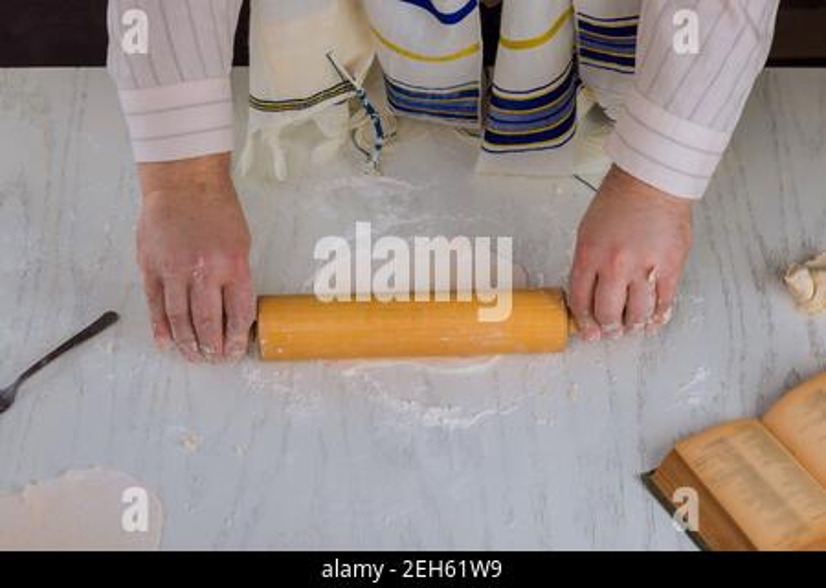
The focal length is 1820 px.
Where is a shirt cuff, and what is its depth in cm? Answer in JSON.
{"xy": [665, 147], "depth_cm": 149.7}
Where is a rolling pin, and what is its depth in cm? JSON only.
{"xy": [410, 326], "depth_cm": 152.4}
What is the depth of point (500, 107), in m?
1.65
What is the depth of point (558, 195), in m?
1.69
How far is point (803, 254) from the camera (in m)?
1.63
